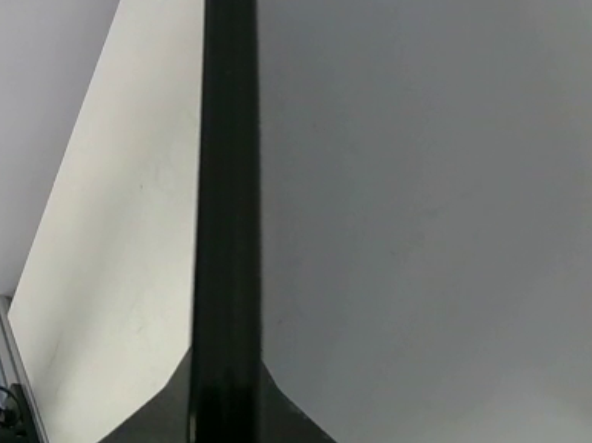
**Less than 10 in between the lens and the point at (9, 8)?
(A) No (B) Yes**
A

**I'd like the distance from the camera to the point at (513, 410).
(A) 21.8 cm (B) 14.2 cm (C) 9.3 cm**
A

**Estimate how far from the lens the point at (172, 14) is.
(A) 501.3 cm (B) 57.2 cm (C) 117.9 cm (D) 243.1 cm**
B

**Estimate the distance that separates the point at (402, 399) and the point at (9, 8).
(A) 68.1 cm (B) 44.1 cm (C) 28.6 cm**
A

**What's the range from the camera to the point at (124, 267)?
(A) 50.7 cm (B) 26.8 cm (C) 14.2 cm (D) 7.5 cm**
A

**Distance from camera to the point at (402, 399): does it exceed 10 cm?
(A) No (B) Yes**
B

